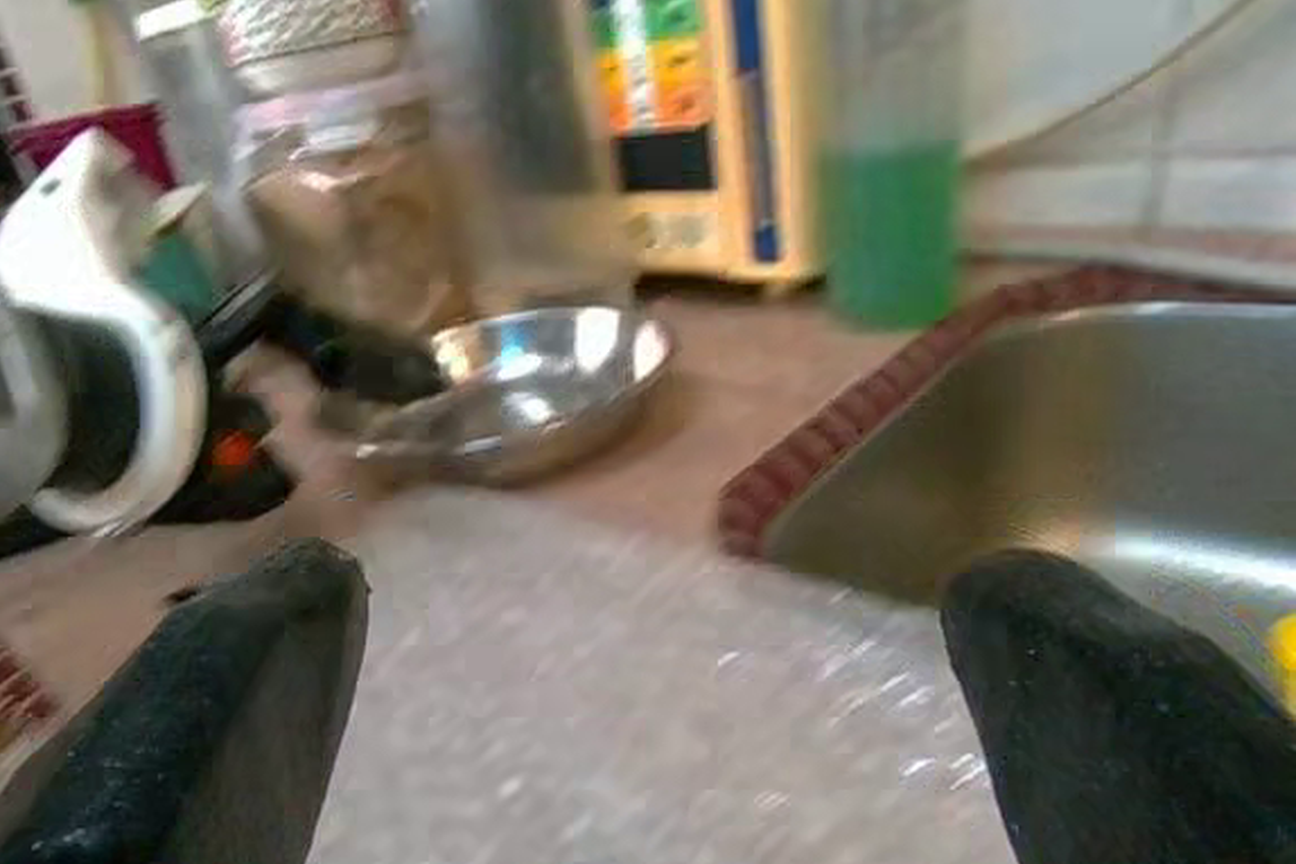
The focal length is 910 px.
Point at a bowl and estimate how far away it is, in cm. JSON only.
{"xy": [552, 380], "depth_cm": 43.3}
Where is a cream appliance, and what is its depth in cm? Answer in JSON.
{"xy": [705, 75], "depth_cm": 43.8}
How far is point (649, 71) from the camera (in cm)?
45.7
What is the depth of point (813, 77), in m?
0.408
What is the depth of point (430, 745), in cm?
21.4
